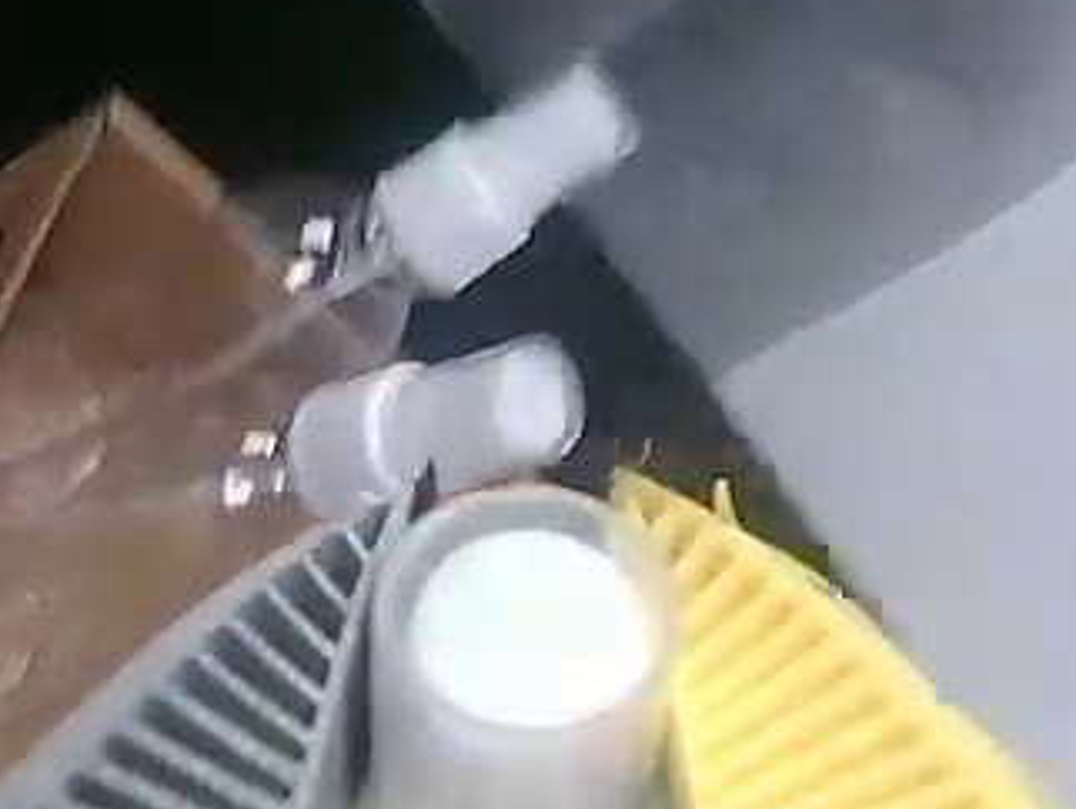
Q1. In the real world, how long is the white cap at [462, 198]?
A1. 0.046 meters

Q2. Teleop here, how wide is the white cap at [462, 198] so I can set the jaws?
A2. 0.019 meters

